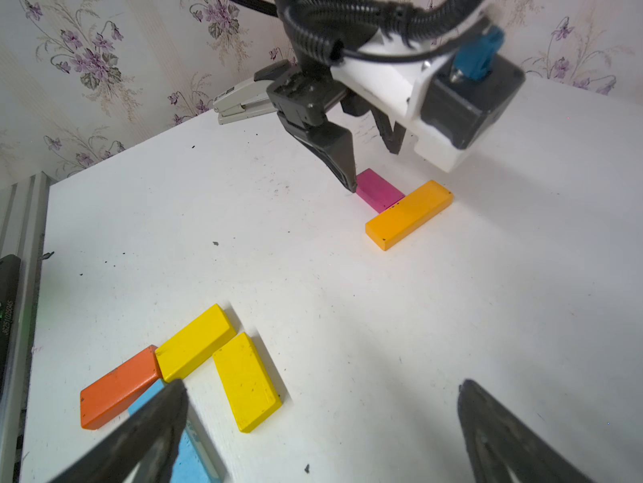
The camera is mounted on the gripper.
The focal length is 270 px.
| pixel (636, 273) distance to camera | 21.9 cm |
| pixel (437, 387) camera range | 19.3 cm |
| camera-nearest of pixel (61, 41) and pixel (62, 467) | pixel (62, 467) |
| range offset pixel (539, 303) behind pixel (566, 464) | 15.4 cm |
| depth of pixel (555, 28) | 39.8 cm |
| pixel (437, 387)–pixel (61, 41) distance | 64.7 cm |
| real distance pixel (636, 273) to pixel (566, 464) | 25.0 cm |
